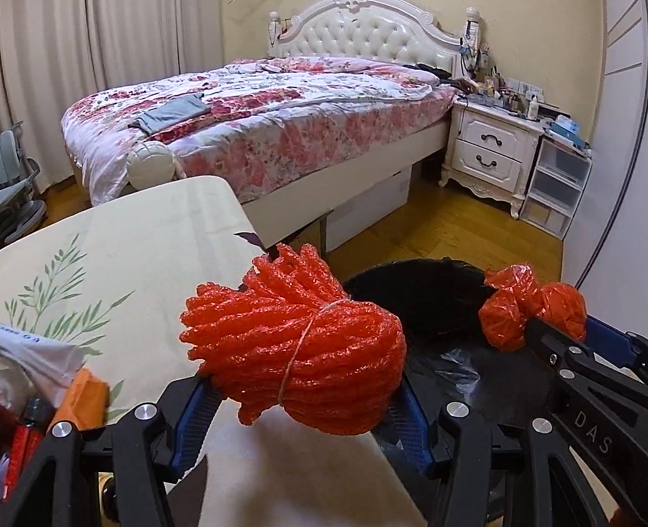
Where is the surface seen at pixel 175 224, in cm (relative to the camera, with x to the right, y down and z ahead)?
(-14.0, -3.8, 26.6)

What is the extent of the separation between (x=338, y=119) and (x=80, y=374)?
0.89 metres

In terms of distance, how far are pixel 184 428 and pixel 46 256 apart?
0.995 ft

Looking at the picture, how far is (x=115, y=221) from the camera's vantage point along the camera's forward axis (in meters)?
0.27

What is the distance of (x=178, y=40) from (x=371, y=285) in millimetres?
3132

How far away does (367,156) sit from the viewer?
3.469ft

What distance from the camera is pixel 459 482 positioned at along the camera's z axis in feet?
0.16

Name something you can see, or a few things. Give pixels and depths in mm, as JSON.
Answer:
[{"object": "desk", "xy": [123, 247], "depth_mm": 236}]

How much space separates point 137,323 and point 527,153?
1.78 meters

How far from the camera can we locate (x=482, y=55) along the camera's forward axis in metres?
1.44

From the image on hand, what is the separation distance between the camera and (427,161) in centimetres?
185.0

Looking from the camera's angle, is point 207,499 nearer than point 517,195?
Yes

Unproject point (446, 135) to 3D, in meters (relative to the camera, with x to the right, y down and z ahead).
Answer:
(0.726, -0.751, 1.601)

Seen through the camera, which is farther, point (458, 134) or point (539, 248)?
point (458, 134)

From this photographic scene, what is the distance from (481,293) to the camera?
323 millimetres

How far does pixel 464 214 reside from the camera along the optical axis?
5.028 feet

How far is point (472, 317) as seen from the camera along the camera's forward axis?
0.34m

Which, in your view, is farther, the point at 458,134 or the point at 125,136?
the point at 458,134
